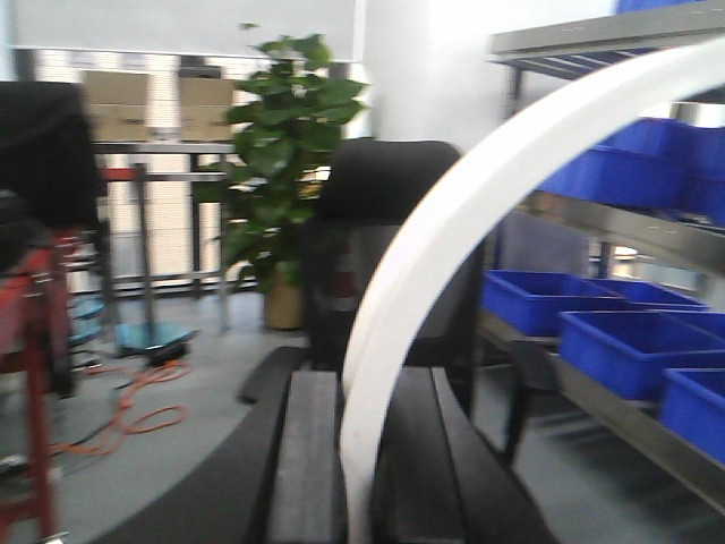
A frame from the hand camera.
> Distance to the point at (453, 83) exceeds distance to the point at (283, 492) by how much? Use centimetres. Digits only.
221.5
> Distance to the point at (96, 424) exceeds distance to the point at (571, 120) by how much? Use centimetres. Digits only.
208.1
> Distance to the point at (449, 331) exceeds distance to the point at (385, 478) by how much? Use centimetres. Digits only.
137.0
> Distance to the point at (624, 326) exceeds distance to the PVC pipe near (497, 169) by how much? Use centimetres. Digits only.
194.6
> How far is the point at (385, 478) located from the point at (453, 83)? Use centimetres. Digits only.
235.9
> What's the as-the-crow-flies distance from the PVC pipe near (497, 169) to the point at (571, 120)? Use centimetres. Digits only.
1.2
